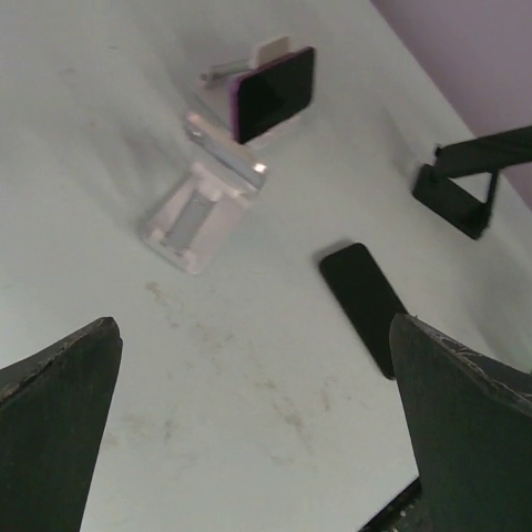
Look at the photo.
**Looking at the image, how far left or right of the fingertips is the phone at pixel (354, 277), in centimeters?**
Right by 10.7 cm.

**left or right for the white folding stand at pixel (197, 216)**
Left.

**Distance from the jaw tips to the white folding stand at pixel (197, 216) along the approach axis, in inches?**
Approximately 8.3 in.

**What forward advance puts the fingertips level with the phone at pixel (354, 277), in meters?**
Approximately 0.238 m.

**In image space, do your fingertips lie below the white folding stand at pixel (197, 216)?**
Yes.

